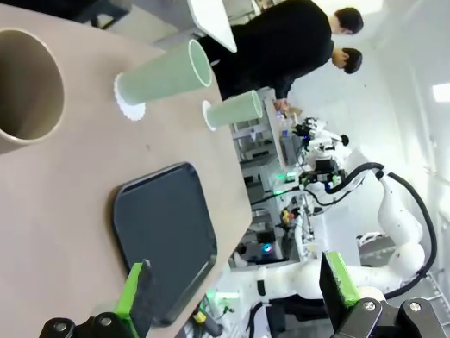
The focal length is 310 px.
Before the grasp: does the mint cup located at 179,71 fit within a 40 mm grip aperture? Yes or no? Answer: no
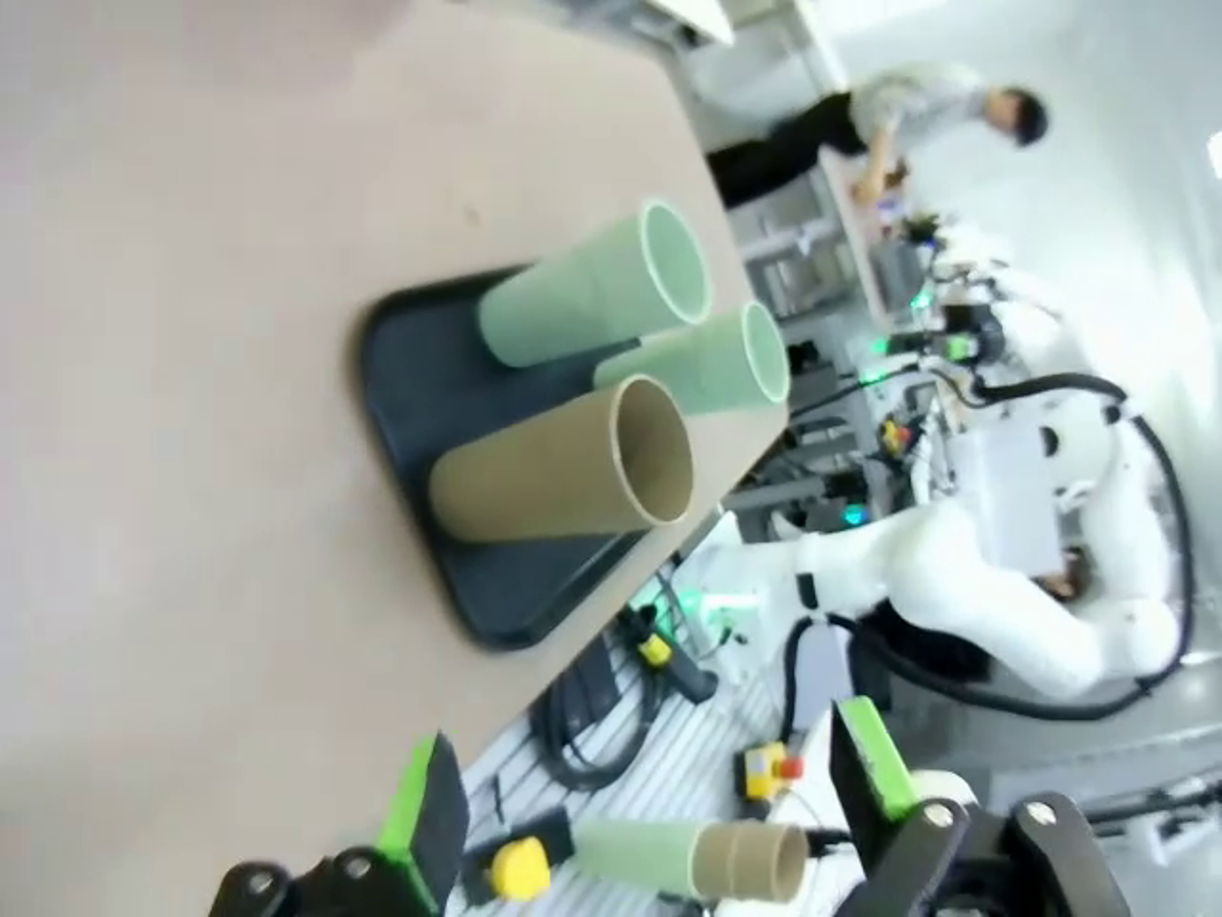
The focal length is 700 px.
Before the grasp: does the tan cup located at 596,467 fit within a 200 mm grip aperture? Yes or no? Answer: yes
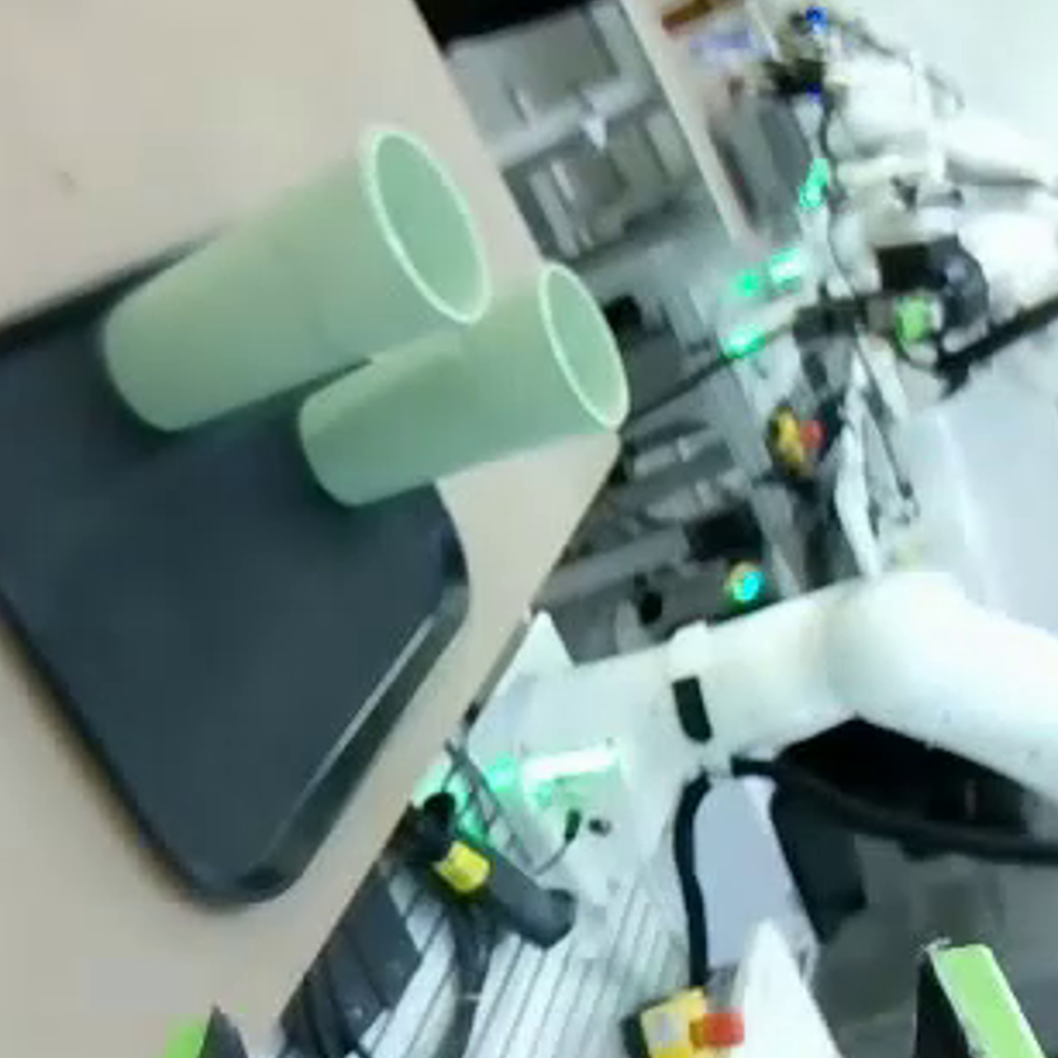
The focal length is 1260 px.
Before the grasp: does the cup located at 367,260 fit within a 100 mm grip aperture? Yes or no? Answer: yes
